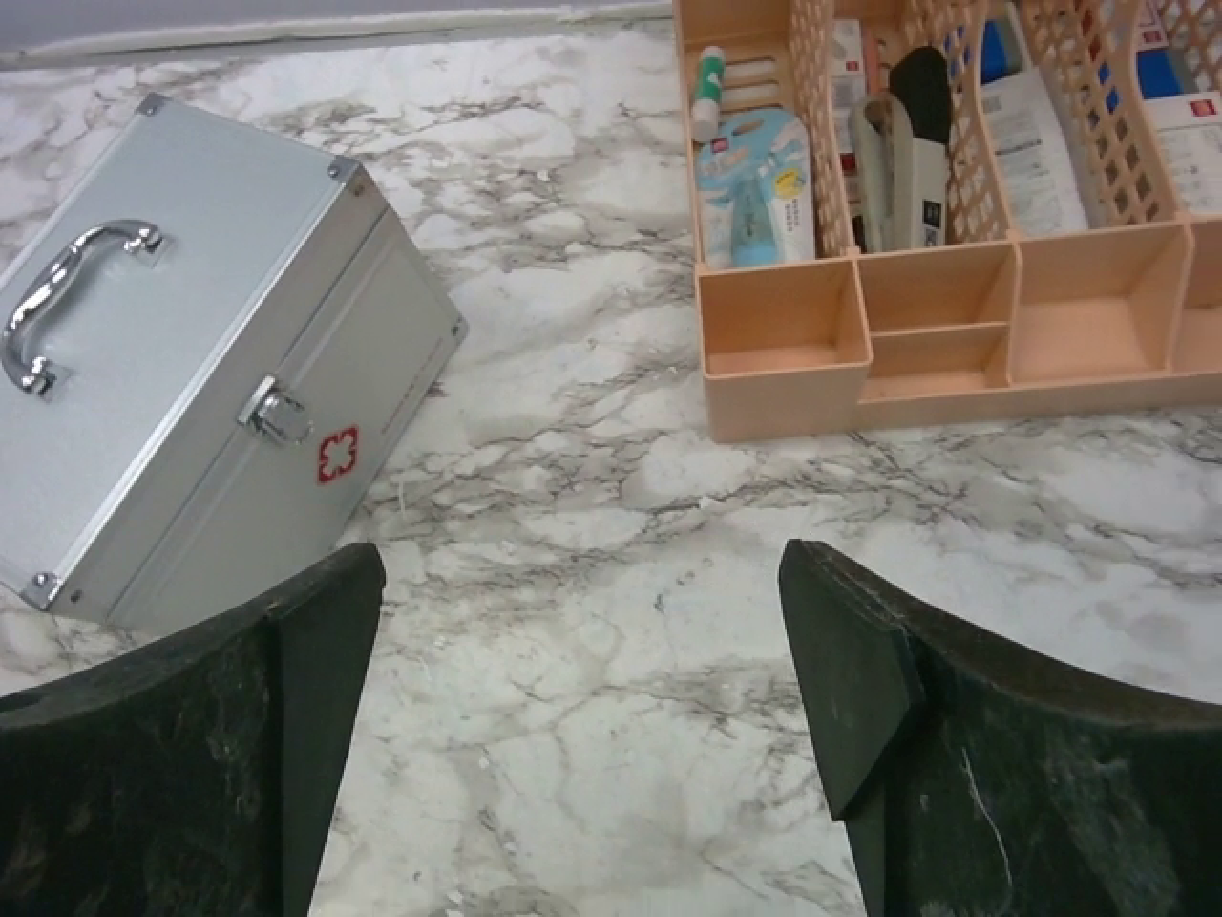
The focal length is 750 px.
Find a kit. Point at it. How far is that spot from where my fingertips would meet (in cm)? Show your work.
Where the fingertips would meet: pixel (580, 554), depth ~ 14.9 cm
Kit: pixel (231, 333), depth ~ 34.7 cm
Forward = object depth - fingertip depth = 34.7 - 14.9 = 19.8 cm
Right of the fingertips ~ -17.1 cm
Down from the fingertips ~ -7.8 cm
Straight-line distance = sqrt(forward**2 + right**2 + down**2) = sqrt(19.8**2 + (-17.1)**2 + (-7.8)**2) = 27.3 cm
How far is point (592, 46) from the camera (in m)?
0.60
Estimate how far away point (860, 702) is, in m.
0.10
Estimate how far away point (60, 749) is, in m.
0.06
